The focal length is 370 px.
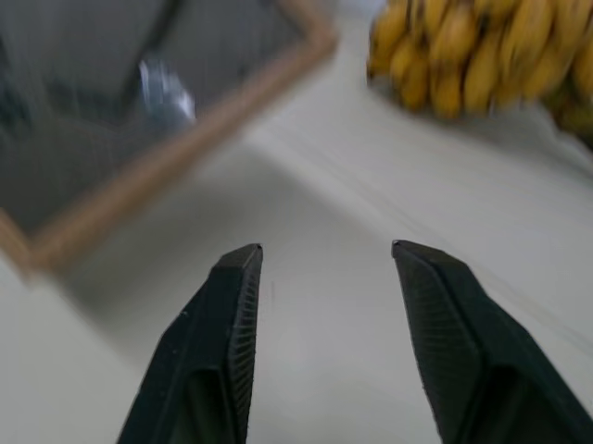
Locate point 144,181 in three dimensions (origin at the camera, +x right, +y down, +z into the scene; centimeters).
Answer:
(-6.2, -1.7, 15.1)

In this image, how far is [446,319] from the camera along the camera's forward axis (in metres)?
0.07

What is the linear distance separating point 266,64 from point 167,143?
6.1cm

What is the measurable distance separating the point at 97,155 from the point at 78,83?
36 mm

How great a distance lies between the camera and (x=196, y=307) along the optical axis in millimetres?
69

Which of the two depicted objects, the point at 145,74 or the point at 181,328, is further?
the point at 145,74

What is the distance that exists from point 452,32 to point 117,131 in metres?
0.32

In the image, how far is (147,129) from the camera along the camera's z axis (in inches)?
6.30

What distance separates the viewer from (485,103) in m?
0.39

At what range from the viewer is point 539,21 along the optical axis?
1.033 feet

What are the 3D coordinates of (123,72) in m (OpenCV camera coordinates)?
(-0.077, -0.068, 0.164)

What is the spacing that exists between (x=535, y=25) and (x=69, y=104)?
0.37 metres

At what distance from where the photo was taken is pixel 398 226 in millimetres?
306

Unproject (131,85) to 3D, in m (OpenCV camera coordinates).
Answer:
(-0.074, -0.062, 0.164)

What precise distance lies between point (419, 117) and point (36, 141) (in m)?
0.41

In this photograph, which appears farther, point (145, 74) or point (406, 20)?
point (406, 20)

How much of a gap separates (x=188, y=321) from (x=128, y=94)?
0.441 feet

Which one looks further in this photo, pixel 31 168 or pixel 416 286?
pixel 31 168

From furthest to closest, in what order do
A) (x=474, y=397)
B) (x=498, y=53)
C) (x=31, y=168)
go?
(x=498, y=53)
(x=31, y=168)
(x=474, y=397)

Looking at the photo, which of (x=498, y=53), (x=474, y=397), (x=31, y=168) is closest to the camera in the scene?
(x=474, y=397)

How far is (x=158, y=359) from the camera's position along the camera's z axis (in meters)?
0.06

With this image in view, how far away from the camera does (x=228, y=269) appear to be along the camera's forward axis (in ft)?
0.26
